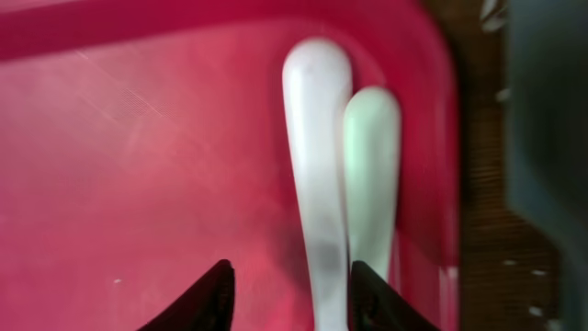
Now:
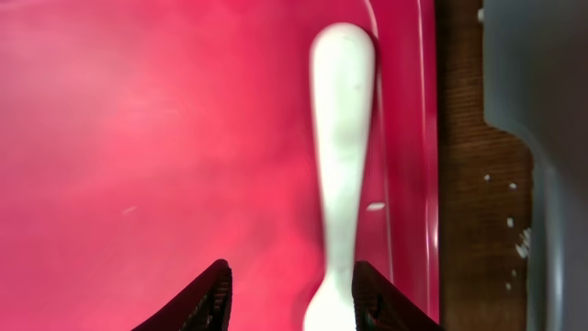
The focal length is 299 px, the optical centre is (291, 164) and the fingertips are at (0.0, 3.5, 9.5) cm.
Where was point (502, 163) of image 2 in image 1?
[524, 247]
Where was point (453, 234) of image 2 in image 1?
[471, 318]
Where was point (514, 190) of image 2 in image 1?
[537, 277]
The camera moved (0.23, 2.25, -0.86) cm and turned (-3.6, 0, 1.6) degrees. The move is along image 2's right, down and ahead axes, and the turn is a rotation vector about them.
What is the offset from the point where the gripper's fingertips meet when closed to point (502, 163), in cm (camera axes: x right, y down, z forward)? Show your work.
In image 1: (524, 247)
Lens distortion: small
Without the rotation = (524, 247) rotated by (3.6, 0, -1.6) degrees = (523, 221)
Shift in y = 221 − 163 = 58 px
Pixels from centre = 221 − 164 = 57 px
Depth = (focal length × move down − pixels from centre × move ahead) ÷ shift = (299 × 2.25 − 57 × (-0.86)) ÷ 58 = (672.75 − (-49.02)) ÷ 58 = 721.77 ÷ 58 = 12.4 cm
Right of the camera ≈ 8.9 cm
Down from the camera ≈ -0.1 cm
From the fingertips = (right, down, depth) − fingertips = (8.9, -0.1, 12.4) − (0.0, 3.5, 9.5) = (8.9, -3.6, 2.9) cm
Between the fingers? no
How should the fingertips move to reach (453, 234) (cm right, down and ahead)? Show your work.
In image 1: (471, 318)
Lens distortion: small
Without the rotation = (471, 318) rotated by (3.6, 0, -1.6) degrees = (470, 290)
Shift in y = 290 − 234 = 56 px
Pixels from centre = 290 − 164 = 126 px
Depth = (focal length × move down − pixels from centre × move ahead) ÷ shift = (299 × 2.25 − 126 × (-0.86)) ÷ 56 = (672.75 − (-108.36)) ÷ 56 = 781.11 ÷ 56 = 13.9 cm
Right of the camera = (x − centre x) × depth ÷ focal length = (453 − 291) × 13.9 ÷ 299 = 7.5 cm
Down from the camera = (y − centre y) × depth ÷ focal length = (234 − 164) × 13.9 ÷ 299 = 3.3 cm
From the fingertips = (right, down, depth) − fingertips = (7.5, 3.3, 13.9) − (0.0, 3.5, 9.5) = (7.5, -0.2, 4.4) cm
Between the fingers? no
